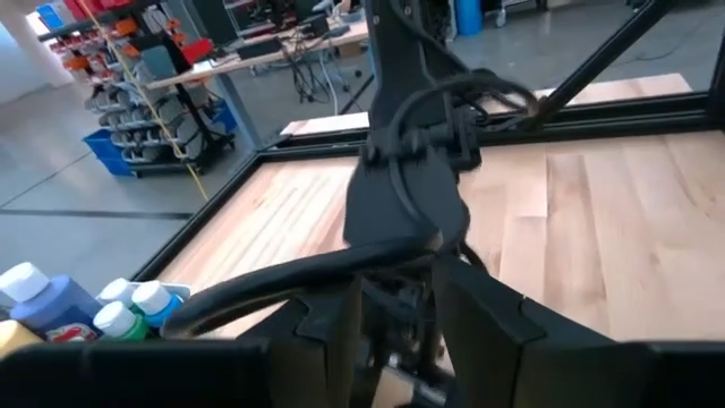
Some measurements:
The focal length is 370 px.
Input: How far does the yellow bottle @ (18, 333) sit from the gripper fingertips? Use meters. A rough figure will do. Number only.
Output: 0.36
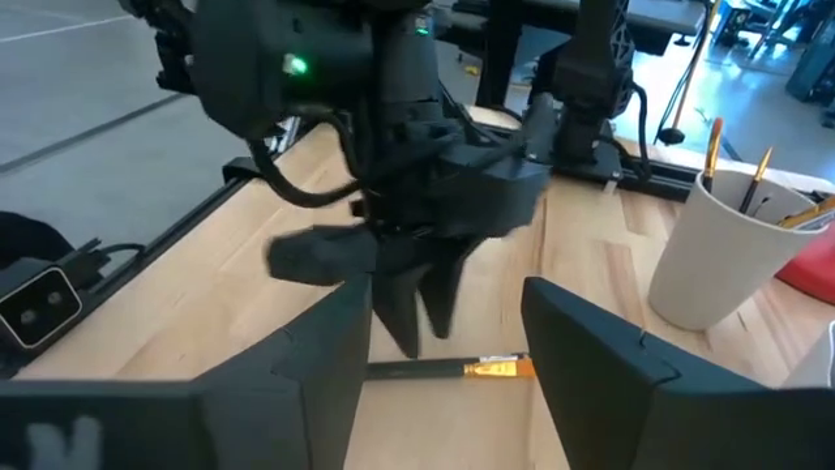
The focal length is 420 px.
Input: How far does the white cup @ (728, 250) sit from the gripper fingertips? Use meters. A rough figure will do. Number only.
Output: 0.30
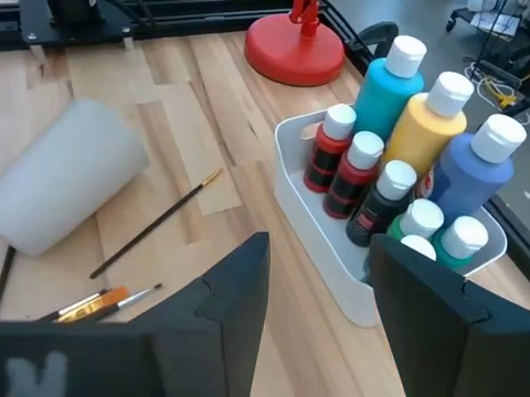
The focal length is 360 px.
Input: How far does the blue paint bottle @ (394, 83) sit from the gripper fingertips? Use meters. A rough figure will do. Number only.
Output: 0.23
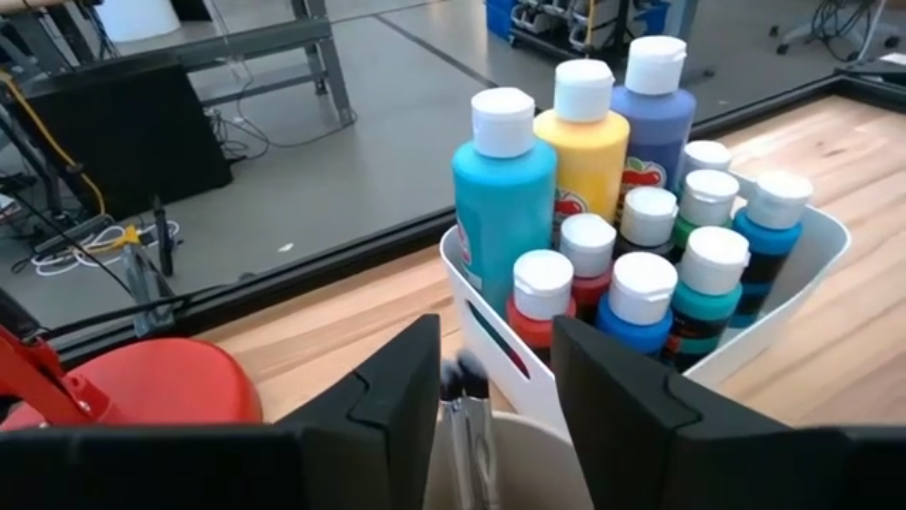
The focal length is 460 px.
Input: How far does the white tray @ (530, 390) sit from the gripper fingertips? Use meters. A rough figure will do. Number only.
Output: 0.12
